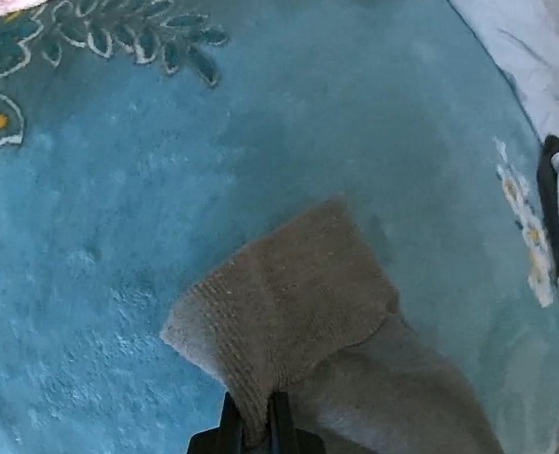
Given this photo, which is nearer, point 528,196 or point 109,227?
point 109,227

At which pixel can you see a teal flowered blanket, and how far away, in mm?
(69, 304), 99 mm

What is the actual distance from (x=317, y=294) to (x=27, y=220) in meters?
0.114

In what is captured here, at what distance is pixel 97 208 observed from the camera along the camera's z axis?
0.374ft

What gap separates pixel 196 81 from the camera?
15.3 cm

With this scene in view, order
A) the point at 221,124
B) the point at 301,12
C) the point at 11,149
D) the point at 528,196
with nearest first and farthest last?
the point at 11,149
the point at 221,124
the point at 301,12
the point at 528,196

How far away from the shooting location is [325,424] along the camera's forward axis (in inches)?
4.99

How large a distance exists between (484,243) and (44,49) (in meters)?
0.308

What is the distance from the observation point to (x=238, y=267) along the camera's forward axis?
0.424ft

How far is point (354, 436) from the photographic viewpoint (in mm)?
130

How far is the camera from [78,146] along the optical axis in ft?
0.382

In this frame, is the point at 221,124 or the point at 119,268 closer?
the point at 119,268

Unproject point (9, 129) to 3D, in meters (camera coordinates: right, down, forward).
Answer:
(-0.099, -0.043, 0.103)

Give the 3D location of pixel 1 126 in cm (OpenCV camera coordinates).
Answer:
(-10.3, -4.5, 10.2)

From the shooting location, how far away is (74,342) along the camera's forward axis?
0.097m

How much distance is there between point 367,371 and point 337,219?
70mm

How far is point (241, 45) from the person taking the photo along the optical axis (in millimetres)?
176

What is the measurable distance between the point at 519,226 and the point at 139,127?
345 mm
